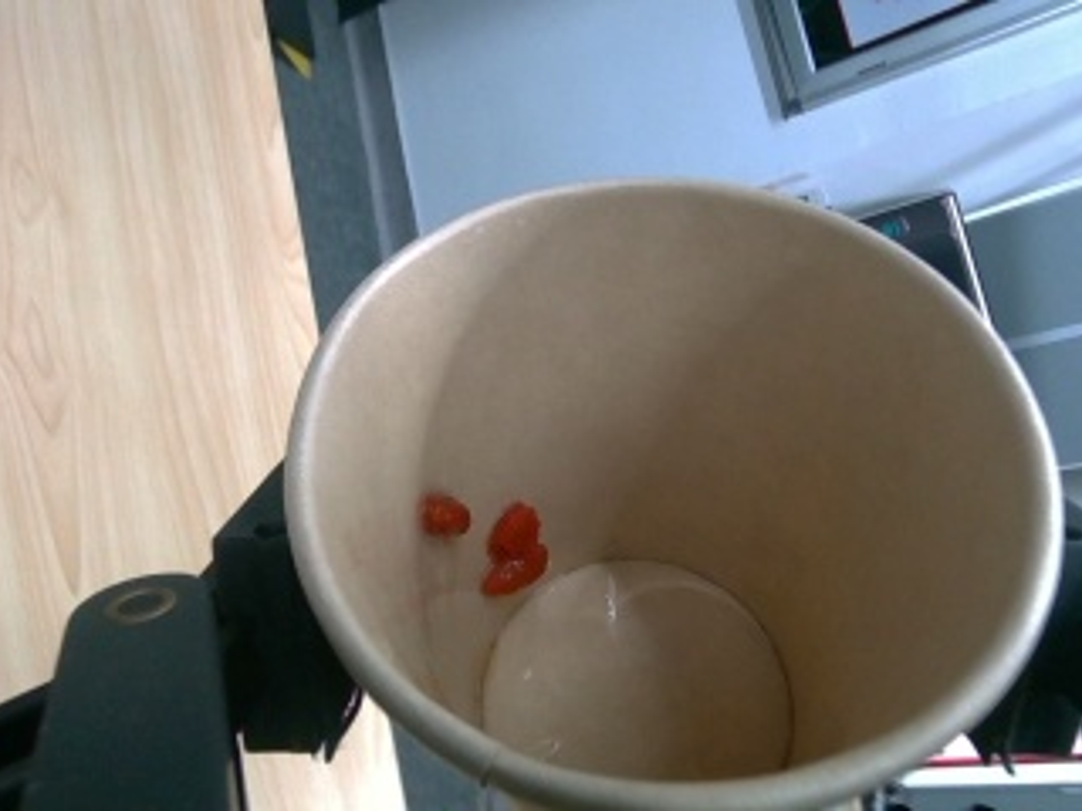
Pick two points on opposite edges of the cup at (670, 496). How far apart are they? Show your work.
Physical size: about 7.0 cm
Edges: (289, 496), (1060, 496)
Size in pixels = 1060 - 289 = 771 px
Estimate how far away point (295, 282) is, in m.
0.49
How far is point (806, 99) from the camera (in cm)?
135.4
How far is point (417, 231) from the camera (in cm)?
168.3
